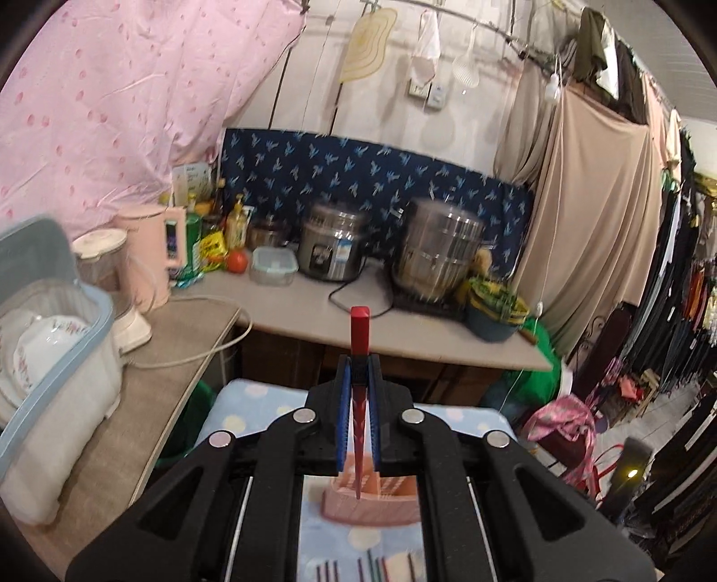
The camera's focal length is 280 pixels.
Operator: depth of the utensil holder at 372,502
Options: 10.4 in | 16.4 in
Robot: 10.4 in
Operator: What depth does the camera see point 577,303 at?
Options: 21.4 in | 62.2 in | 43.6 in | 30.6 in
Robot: 43.6 in
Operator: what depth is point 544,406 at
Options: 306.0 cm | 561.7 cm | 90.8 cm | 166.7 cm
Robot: 90.8 cm
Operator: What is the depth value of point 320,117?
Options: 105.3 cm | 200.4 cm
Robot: 105.3 cm
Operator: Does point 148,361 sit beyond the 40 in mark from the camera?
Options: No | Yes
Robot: No
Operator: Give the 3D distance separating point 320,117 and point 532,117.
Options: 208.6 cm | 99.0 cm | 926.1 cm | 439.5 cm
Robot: 99.0 cm
